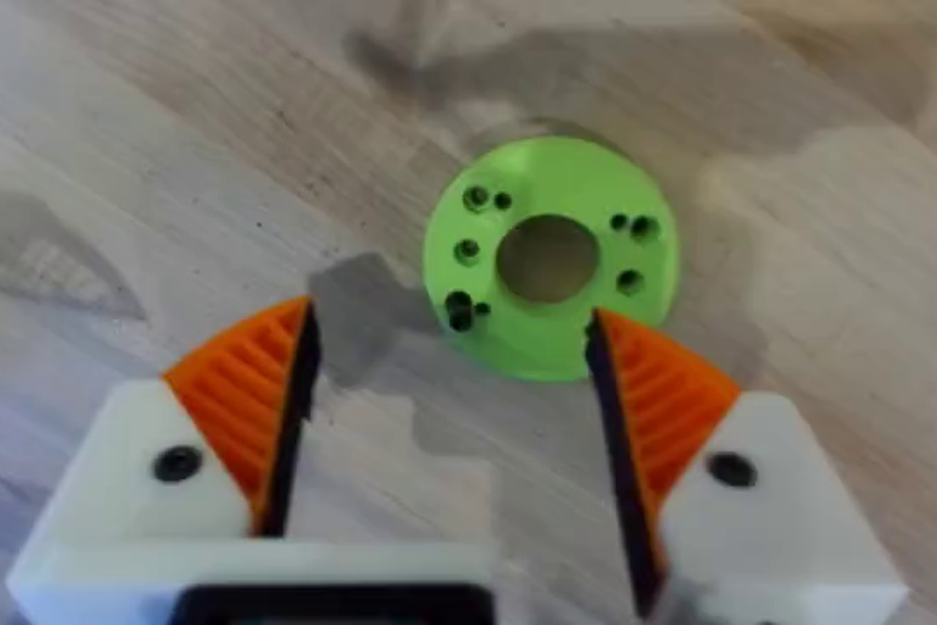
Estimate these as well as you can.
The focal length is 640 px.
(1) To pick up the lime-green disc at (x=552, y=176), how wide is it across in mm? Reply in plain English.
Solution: Somewhere near 87 millimetres.
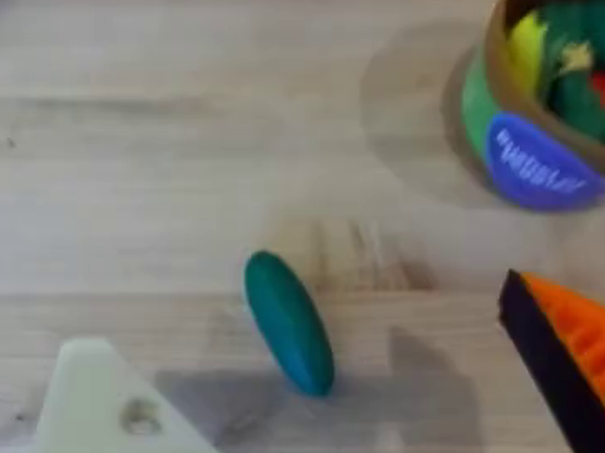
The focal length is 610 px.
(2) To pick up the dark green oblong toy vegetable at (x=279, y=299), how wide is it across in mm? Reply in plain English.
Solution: Somewhere near 33 millimetres.
